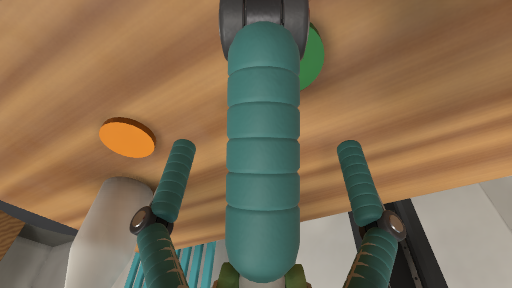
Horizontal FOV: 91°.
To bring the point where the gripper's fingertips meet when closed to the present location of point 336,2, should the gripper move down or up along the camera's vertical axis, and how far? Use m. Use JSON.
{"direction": "up", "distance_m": 0.057}

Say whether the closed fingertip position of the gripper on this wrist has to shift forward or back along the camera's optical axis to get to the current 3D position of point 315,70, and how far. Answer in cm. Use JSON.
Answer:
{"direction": "forward", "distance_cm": 2.3}

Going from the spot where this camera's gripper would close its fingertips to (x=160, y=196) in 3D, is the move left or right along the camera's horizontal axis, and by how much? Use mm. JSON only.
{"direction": "left", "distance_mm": 52}

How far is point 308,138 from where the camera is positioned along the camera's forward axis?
21.2 cm

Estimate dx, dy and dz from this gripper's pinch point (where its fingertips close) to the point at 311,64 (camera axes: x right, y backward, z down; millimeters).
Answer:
(28, -20, -30)

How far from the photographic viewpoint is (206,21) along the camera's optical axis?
5.62 inches

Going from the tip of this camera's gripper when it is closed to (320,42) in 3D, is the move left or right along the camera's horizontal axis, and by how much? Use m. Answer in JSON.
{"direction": "right", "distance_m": 0.031}

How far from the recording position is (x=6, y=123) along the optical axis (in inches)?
8.21

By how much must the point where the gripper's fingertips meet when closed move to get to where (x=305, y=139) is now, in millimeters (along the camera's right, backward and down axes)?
(37, -81, 14)

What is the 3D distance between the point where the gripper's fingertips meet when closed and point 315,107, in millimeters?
68

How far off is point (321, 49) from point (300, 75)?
0.020m

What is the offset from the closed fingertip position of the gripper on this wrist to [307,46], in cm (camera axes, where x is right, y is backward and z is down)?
(2.4, -1.2, -3.8)

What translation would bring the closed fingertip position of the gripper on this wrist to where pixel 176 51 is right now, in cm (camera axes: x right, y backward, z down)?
(-5.4, -2.5, -4.0)

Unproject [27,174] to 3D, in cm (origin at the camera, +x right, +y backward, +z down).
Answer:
(-23.9, -26.5, 3.2)

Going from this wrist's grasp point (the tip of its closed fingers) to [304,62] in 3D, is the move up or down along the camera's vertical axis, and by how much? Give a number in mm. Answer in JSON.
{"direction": "up", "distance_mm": 31}

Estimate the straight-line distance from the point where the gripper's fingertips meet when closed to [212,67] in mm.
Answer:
57

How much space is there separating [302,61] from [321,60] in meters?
0.011

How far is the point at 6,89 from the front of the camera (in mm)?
182

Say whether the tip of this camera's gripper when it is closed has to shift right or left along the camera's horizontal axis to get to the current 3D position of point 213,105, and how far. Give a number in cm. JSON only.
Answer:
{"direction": "left", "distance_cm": 3.7}

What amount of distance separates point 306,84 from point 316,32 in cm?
3.3
